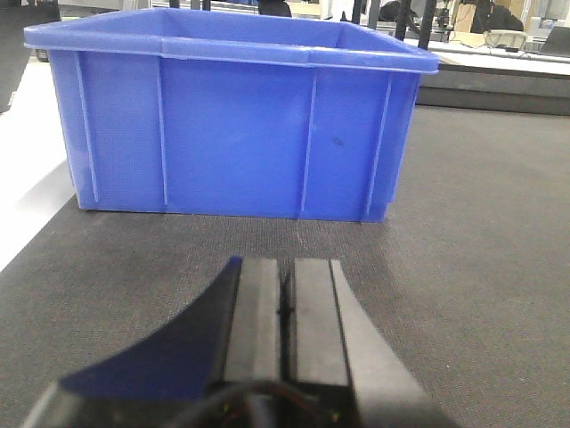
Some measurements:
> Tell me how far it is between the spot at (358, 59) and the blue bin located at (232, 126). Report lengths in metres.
0.127 metres
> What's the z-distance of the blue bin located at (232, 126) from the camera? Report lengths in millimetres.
409 millimetres
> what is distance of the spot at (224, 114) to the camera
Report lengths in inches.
15.9 inches
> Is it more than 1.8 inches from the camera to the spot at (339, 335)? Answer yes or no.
yes
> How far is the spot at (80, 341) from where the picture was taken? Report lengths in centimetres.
28.6 centimetres
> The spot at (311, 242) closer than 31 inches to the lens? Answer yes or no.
yes
